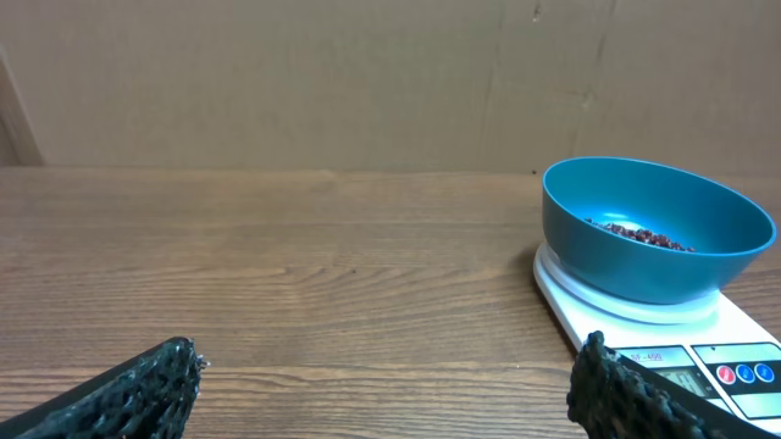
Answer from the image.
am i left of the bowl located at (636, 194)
Yep.
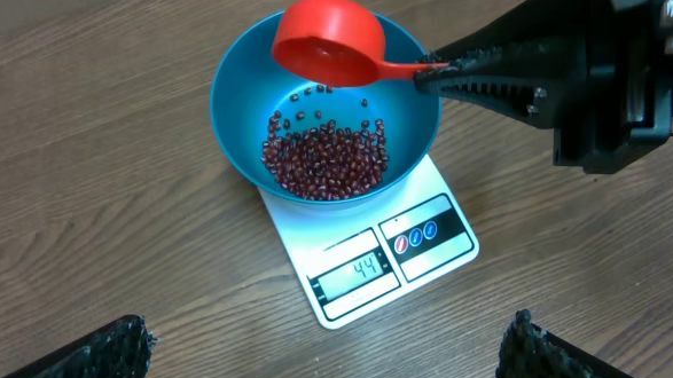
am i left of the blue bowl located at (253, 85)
Nope.
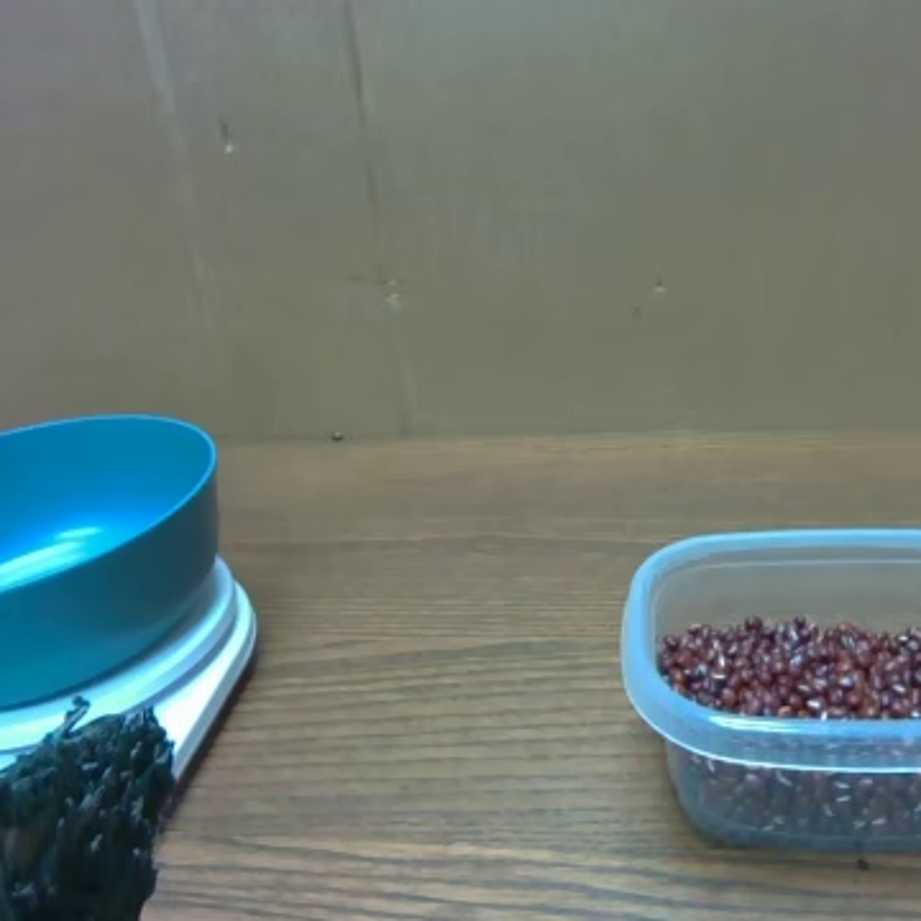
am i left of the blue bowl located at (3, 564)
Nope.
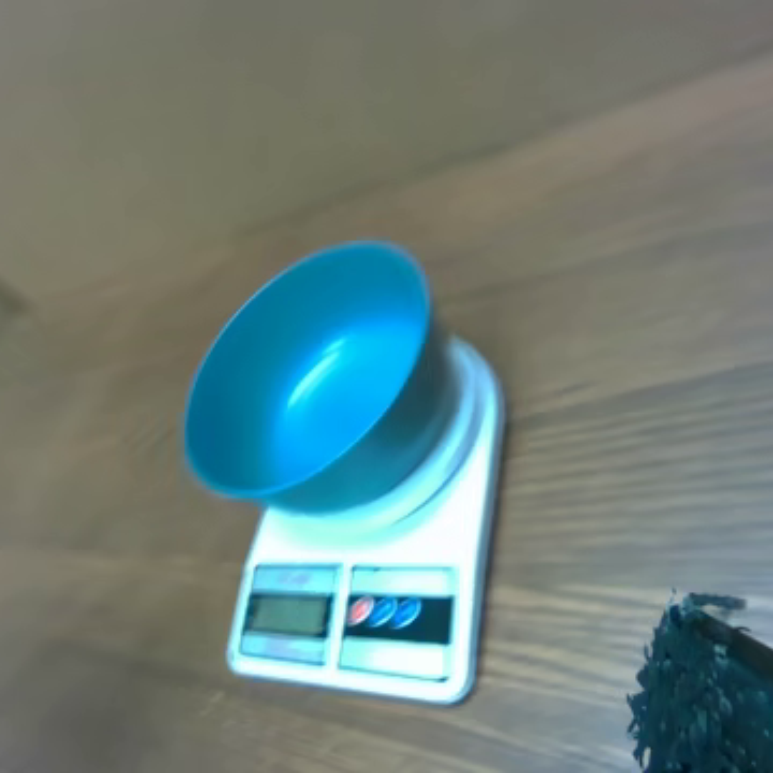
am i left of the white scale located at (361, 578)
Yep.
